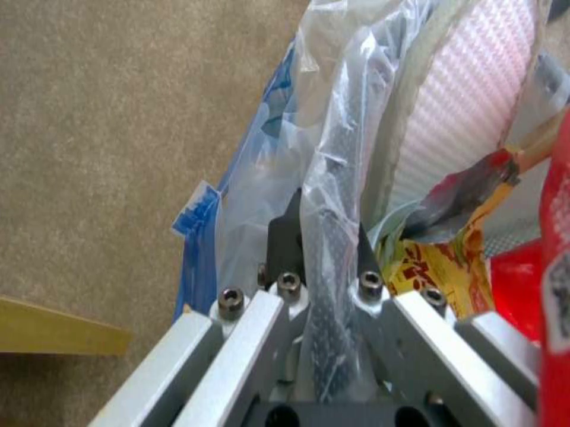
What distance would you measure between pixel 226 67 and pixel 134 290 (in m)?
0.342

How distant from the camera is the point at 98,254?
426 millimetres

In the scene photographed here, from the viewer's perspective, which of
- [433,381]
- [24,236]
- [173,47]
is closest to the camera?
[433,381]

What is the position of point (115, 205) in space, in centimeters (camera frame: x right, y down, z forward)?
(-26.3, -1.1, 45.2)

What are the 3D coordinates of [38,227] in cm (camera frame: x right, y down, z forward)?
(-36.2, 1.4, 42.4)

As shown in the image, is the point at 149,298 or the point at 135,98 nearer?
the point at 149,298

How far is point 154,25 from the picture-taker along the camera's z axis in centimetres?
56.0

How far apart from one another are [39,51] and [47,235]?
0.881 ft

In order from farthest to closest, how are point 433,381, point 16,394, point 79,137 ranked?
point 79,137 > point 16,394 > point 433,381

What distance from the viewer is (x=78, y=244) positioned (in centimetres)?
42.6

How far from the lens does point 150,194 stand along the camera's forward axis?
0.466 m

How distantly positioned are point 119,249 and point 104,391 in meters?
0.146

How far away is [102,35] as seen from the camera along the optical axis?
53.7 cm

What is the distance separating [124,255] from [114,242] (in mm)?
22

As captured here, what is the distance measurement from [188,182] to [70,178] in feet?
0.587

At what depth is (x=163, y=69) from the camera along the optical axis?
53.6 centimetres

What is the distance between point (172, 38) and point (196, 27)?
0.051 metres

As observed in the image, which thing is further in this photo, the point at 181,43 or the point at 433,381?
the point at 181,43

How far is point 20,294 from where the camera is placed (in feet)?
1.299

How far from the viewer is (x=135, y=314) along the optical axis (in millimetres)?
414

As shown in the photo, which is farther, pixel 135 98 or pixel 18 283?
pixel 135 98

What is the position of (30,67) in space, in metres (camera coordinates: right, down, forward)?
(-0.437, -0.192, 0.497)

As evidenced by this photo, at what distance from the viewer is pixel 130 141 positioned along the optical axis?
0.485 m
